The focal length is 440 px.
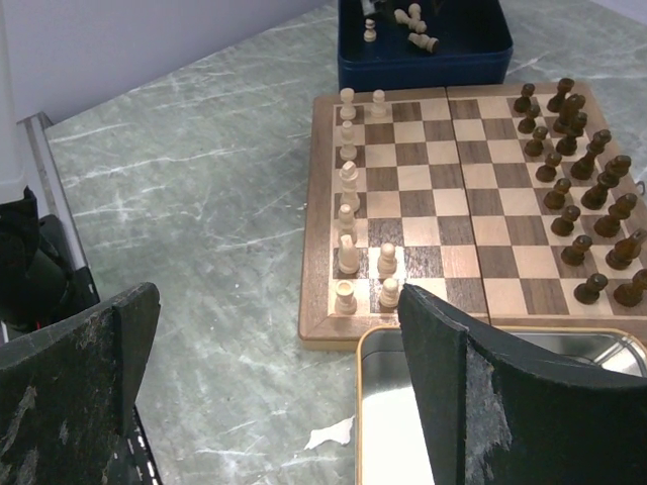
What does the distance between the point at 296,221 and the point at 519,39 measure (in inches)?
15.03

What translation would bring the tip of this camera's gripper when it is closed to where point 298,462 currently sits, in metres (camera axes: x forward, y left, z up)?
(0.164, 0.002, -0.139)

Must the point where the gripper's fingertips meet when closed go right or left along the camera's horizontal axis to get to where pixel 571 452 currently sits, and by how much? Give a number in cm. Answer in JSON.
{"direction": "right", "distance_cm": 4.9}

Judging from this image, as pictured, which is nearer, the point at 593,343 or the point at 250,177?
the point at 593,343

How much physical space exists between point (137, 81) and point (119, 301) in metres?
0.57

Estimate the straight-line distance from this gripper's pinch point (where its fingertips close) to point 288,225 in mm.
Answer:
283

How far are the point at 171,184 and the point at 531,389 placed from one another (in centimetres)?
45.8

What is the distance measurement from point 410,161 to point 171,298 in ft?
0.85

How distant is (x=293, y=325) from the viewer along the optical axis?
37.0cm

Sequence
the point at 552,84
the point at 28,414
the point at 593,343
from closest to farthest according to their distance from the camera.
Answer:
1. the point at 28,414
2. the point at 593,343
3. the point at 552,84

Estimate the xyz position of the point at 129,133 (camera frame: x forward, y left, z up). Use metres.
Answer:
(0.524, 0.239, 0.134)

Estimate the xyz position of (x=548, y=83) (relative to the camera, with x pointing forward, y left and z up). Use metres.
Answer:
(0.477, -0.237, 0.169)

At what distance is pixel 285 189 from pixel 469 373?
0.38 meters

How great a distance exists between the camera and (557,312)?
33.5 cm

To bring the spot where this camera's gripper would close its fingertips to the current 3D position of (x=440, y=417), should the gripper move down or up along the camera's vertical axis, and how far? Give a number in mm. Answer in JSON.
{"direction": "down", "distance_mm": 25}

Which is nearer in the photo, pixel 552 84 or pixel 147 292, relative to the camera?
pixel 147 292

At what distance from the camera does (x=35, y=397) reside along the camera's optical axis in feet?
0.25

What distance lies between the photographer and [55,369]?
8.4cm

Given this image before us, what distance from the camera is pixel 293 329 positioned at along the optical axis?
36.9 centimetres

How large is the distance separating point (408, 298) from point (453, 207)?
0.28m

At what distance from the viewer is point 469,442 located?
91mm

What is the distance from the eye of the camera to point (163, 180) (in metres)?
0.48

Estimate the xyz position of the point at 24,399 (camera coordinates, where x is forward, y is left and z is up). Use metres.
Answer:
(0.074, 0.053, -0.028)

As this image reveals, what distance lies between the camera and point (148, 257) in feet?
1.38

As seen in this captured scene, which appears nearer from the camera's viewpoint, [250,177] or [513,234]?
[513,234]

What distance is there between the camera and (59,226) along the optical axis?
441mm

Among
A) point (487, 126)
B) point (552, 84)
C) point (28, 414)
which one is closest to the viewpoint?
point (28, 414)
